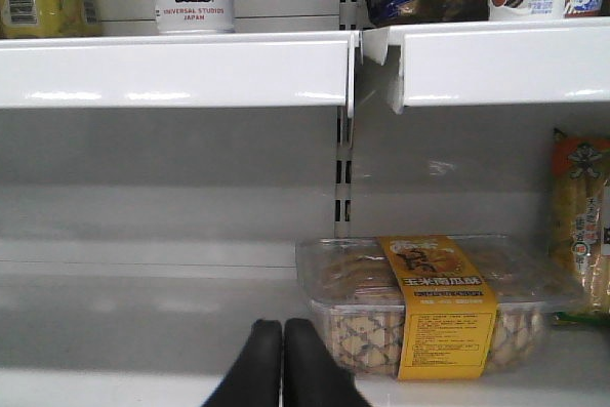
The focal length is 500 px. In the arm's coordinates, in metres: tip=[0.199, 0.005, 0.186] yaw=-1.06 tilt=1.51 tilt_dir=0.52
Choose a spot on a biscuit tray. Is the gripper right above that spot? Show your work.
Biscuit tray: pixel (364, 309)
Going straight down, the gripper lands: below the picture
Error right in the picture ≈ 0.069 m
Error up in the picture ≈ 0.255 m
Picture right, in the arm's axes = (cos(yaw), sin(yaw)) = (cos(-1.06), sin(-1.06)) = (0.489, -0.872)
Picture up, in the arm's axes = (-sin(yaw), cos(yaw)) = (0.872, 0.489)
Move = error right × picture right + error up × picture up = 0.069 × (0.489, -0.872) + 0.255 × (0.872, 0.489) = (0.256, 0.065) m
Goal = tip + move = (0.199, 0.005) + (0.256, 0.065) = (0.455, 0.070) m
Length of the move = √(0.256² + 0.065²) = 0.264 m
Lined up (within 0.02 m)? 0.264 ≥ 0.02, so no
